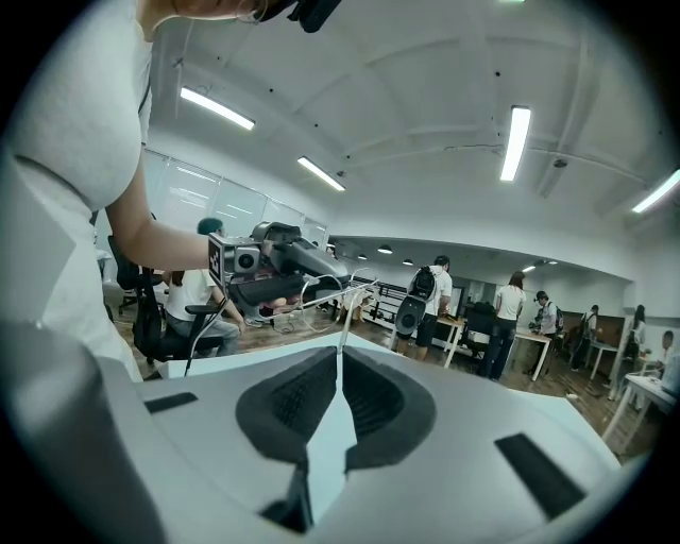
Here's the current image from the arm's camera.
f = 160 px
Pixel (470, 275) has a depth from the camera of 504 centimetres.
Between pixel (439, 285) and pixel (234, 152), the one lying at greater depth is pixel (234, 152).
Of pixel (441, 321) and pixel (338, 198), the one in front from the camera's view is pixel (441, 321).
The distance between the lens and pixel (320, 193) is 465 centimetres.
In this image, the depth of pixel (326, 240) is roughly 522 centimetres.
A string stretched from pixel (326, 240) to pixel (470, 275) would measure 545 centimetres.
